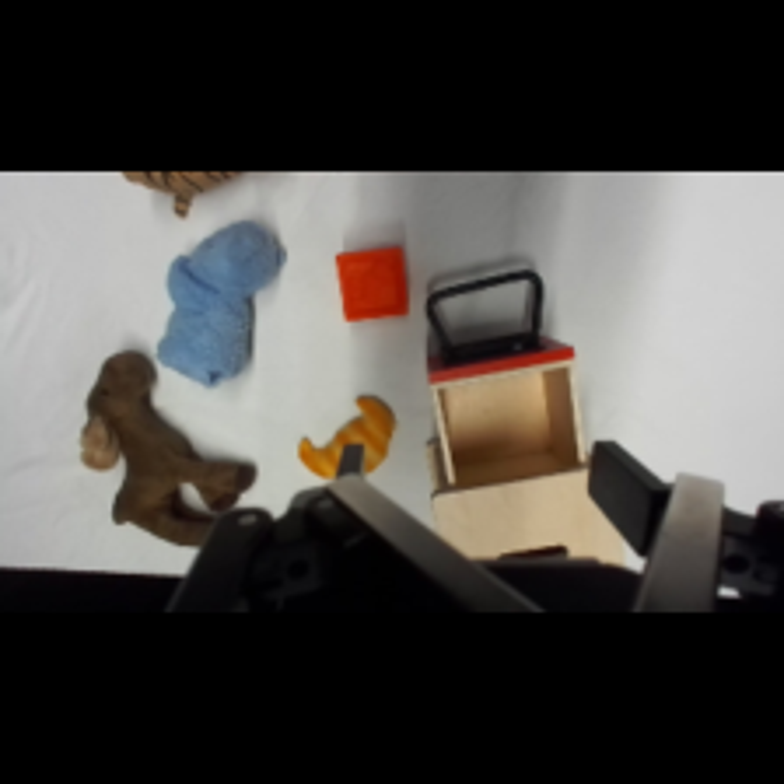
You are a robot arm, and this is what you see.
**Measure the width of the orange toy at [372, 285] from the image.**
5.4 centimeters.

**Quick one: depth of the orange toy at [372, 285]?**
36.5 centimeters.

